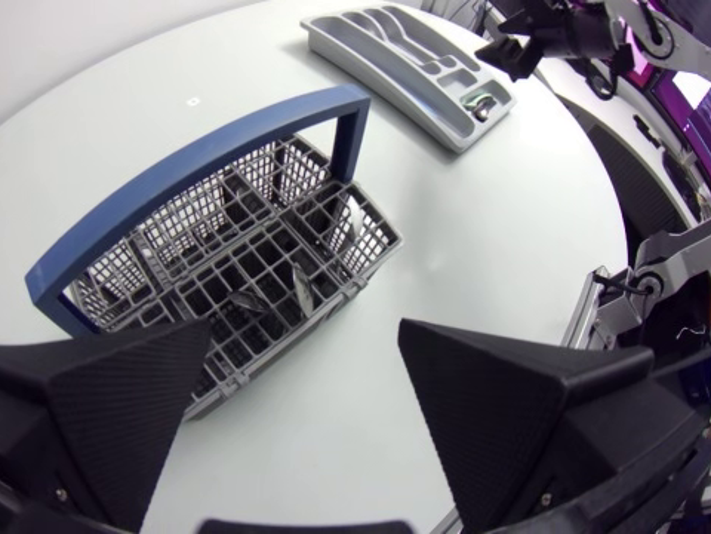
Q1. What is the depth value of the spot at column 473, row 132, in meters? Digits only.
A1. 0.475

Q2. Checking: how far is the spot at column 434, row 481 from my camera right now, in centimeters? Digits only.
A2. 29.6

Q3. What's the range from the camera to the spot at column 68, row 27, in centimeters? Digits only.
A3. 30.2

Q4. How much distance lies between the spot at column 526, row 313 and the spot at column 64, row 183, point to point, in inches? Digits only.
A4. 25.2

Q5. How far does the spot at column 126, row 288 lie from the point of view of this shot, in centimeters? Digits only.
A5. 18.2

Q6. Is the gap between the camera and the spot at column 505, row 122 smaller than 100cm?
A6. Yes.

